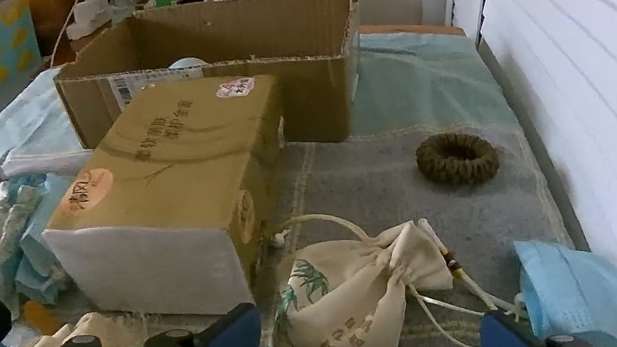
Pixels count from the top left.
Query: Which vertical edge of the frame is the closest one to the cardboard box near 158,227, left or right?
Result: left
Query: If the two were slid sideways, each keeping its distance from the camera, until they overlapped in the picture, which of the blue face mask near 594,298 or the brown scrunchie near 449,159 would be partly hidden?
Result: the brown scrunchie
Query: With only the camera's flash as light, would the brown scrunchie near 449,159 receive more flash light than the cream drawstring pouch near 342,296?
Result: no
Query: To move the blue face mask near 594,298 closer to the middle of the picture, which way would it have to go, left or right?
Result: left
